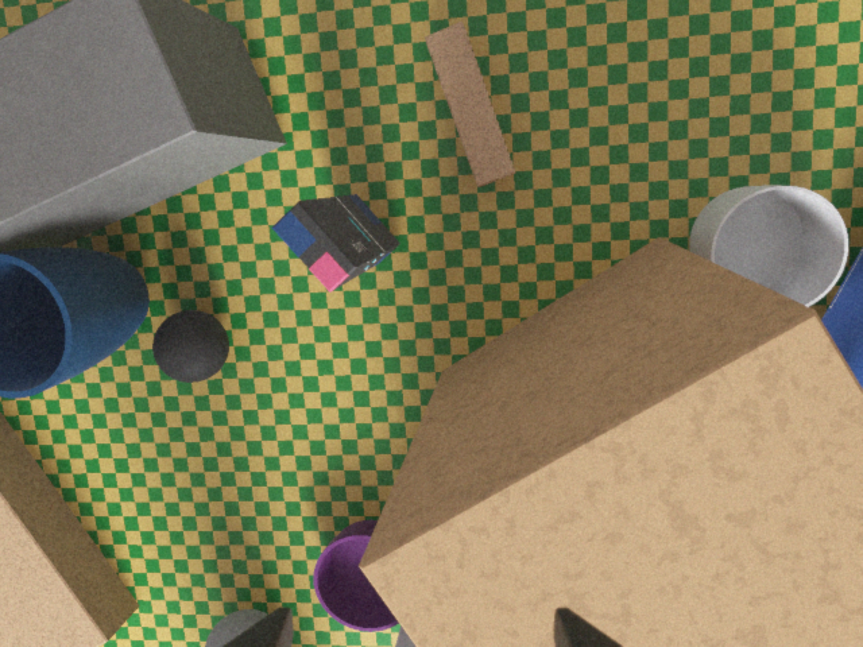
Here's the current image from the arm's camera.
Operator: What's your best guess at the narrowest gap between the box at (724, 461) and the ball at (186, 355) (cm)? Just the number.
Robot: 11
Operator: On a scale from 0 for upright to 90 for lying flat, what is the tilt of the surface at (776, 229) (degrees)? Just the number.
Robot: 90
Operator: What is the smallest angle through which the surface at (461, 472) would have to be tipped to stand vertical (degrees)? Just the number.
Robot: 0
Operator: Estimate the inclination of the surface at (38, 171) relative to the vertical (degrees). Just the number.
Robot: 90
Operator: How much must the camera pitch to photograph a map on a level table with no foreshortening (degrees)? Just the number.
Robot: 14
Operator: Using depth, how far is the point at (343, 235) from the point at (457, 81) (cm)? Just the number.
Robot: 9
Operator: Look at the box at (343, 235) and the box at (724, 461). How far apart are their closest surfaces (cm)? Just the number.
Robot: 6
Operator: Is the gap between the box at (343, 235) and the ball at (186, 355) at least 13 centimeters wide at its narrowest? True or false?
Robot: False
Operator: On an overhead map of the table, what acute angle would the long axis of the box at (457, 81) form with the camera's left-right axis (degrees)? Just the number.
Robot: 69
